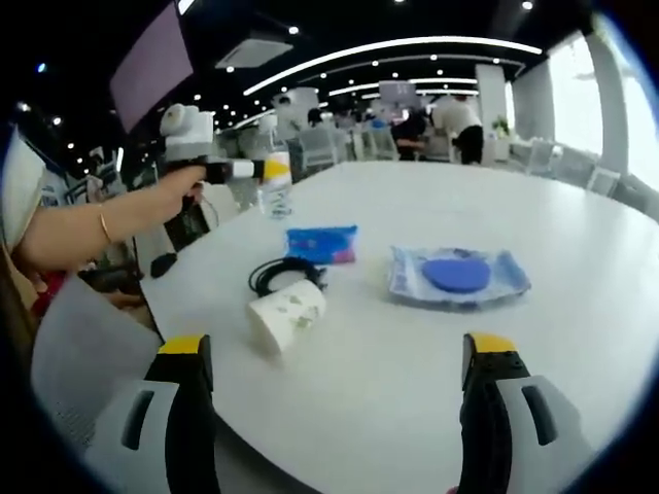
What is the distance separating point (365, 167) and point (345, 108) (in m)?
2.797

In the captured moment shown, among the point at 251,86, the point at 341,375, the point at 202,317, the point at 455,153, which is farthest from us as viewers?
the point at 251,86

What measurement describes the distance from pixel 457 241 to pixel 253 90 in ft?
18.710

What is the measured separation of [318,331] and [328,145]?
107.12 inches

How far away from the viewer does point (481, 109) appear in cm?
360.9

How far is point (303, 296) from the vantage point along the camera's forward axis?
0.240 meters

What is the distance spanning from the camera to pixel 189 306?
0.324 metres

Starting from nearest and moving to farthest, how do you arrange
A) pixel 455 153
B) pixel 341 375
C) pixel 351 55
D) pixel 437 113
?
pixel 341 375, pixel 437 113, pixel 455 153, pixel 351 55

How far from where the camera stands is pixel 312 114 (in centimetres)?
278.5

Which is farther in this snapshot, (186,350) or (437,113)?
(437,113)

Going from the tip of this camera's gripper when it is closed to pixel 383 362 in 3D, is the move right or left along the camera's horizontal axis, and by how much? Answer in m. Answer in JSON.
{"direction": "right", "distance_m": 0.041}

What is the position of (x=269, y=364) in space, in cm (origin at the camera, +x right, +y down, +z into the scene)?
(-7.5, 14.2, 21.8)

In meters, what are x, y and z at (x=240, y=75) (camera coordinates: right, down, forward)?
(-1.927, -3.452, 3.212)

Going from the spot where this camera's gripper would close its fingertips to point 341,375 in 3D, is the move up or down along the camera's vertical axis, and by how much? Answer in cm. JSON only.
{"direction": "down", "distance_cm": 8.2}

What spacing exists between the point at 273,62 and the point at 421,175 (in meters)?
4.276

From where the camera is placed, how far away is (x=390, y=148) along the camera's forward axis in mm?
2422

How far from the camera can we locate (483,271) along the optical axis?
0.268 meters

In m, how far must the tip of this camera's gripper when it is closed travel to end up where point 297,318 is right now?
0.109

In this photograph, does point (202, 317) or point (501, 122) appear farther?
point (501, 122)

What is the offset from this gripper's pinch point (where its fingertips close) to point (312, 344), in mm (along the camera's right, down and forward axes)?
(-37, 65, 111)

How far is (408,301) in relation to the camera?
0.272m

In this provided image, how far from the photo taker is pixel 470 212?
18.05 inches

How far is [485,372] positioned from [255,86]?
576.5 cm

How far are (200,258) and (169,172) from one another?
324 mm

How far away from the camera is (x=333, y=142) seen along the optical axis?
2630 millimetres

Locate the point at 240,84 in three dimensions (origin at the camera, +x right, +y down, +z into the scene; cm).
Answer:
(-208.7, -353.2, 360.5)

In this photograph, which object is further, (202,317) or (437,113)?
(437,113)
